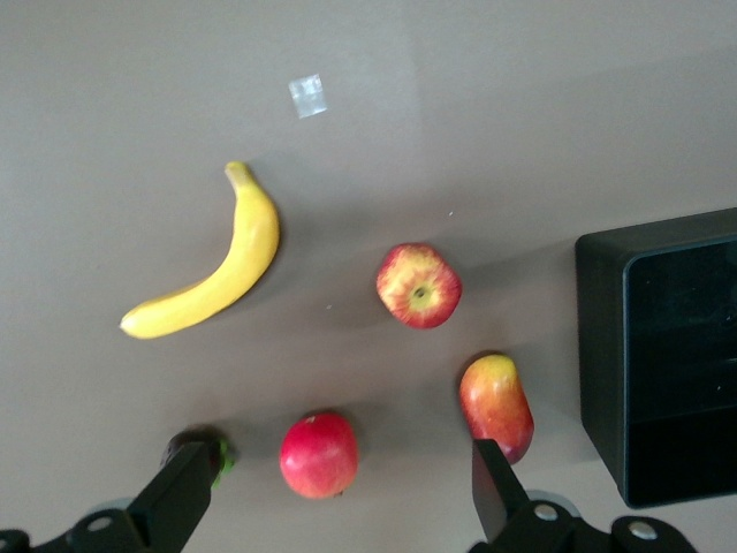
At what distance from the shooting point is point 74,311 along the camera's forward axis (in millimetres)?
430

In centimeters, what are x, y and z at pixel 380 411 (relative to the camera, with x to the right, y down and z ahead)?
(0.9, 13.8, 47.3)

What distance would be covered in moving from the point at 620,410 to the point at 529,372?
0.305 feet

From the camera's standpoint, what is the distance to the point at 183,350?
445mm

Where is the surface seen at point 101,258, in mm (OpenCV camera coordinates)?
(-253, -21, 414)

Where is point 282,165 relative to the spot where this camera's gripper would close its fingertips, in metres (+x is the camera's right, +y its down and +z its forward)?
(-0.068, -0.164, 0.228)

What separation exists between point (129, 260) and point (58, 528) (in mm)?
347

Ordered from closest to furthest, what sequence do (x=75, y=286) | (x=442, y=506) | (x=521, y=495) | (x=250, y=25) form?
(x=521, y=495) → (x=250, y=25) → (x=75, y=286) → (x=442, y=506)

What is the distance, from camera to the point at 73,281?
421 mm

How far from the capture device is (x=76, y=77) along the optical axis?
1.202ft

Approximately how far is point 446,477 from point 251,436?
0.729ft

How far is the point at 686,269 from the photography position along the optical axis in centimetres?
43.1

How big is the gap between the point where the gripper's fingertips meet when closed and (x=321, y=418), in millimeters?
294

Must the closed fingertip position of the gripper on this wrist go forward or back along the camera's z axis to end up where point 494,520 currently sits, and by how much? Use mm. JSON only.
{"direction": "back", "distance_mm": 38}

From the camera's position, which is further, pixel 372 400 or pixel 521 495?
pixel 372 400

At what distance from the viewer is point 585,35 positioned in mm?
366

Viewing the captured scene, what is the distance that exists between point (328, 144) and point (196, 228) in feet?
0.471

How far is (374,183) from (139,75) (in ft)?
0.704

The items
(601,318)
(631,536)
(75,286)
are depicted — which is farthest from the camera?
(75,286)

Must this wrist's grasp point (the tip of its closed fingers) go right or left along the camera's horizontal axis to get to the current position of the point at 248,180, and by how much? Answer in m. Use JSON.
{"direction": "left", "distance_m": 0.096}

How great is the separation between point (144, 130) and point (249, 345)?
0.216 m

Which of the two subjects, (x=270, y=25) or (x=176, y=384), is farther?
(x=176, y=384)

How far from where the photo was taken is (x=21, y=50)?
14.16 inches

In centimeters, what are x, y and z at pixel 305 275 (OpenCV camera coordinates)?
(-6.3, -0.5, 42.4)

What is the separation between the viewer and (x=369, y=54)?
366 millimetres

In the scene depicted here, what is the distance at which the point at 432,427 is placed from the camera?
1.579 ft

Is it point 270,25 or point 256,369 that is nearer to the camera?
point 270,25
